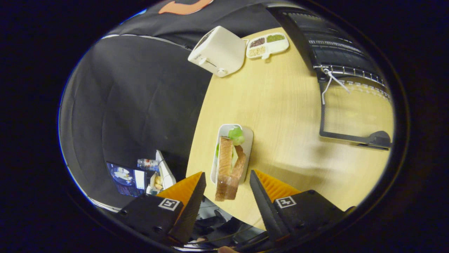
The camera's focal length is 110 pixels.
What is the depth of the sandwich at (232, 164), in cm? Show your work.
Real span: about 3.5 cm
Opposite edges: (217, 164), (244, 164)
Span in the image = 244 - 217 = 27 px
Depth = focal length * real span / span in the image = 110 * 3.5 / 27 = 14.3 cm
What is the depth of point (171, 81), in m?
0.626
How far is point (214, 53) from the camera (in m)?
0.224
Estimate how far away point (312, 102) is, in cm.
16.7
